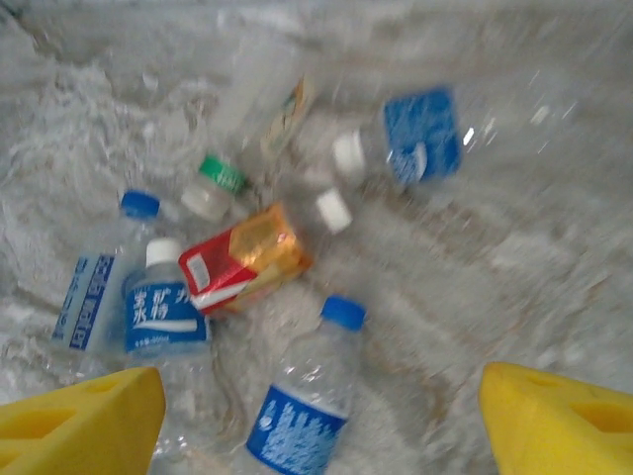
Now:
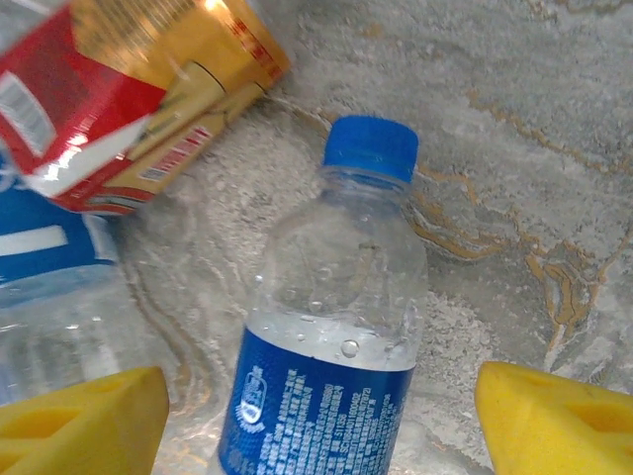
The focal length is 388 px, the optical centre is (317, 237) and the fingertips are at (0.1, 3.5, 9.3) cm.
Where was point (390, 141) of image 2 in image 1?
[351, 310]
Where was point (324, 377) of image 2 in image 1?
[301, 408]
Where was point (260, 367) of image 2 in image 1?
[275, 400]
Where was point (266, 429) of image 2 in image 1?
[272, 428]
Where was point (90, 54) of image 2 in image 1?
[233, 256]
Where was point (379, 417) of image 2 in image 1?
[322, 433]
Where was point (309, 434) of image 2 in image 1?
[289, 433]
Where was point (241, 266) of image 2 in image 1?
[274, 357]
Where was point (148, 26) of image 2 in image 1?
[258, 249]
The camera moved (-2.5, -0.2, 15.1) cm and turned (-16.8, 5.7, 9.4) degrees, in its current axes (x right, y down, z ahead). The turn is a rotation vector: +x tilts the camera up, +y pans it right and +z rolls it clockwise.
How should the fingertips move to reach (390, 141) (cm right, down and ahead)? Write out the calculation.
Match in image 1: (351, 310)
Lens distortion: small
With the camera's turn undone = (351, 310) rotated by (16.8, -5.7, -9.4) degrees = (314, 192)
Disparity in x = 314 − 390 = -76 px
Pixels from centre = 314 − 317 = -3 px
Depth = (focal length × move right − pixels from centre × move ahead) ÷ disparity = (388 × (-2.5) − (-3) × 15.1) ÷ (-76) = (-970 − (-45.3)) ÷ (-76) = -924.7 ÷ (-76) = 12.2 cm
Right of the camera = (x − centre x) × depth ÷ focal length = (390 − 317) × 12.2 ÷ 388 = 2.3 cm
Down from the camera = (y − centre y) × depth ÷ focal length = (141 − 237) × 12.2 ÷ 388 = -3.0 cm
From the fingertips = (right, down, depth) − fingertips = (2.3, -3.0, 12.2) − (0.1, 3.5, 9.3) = (2.2, -6.5, 2.9) cm
Between the fingers? no
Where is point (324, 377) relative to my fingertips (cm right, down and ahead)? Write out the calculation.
Match in image 1: (301, 408)
Lens distortion: small
With the camera's turn undone = (301, 408) rotated by (16.8, -5.7, -9.4) degrees = (282, 289)
Disparity in y = 289 − 377 = -88 px
Pixels from centre = 289 − 237 = 52 px
Depth = (focal length × move down − pixels from centre × move ahead) ÷ disparity = (388 × (-0.2) − 52 × 15.1) ÷ (-88) = (-77.6 − 785.2) ÷ (-88) = -862.8 ÷ (-88) = 9.8 cm
Right of the camera = (x − centre x) × depth ÷ focal length = (324 − 317) × 9.8 ÷ 388 = 0.2 cm
Down from the camera = (y − centre y) × depth ÷ focal length = (377 − 237) × 9.8 ÷ 388 = 3.5 cm
From the fingertips = (right, down, depth) − fingertips = (0.2, 3.5, 9.8) − (0.1, 3.5, 9.3) = (0.1, 0.0, 0.5) cm
Between the fingers? yes
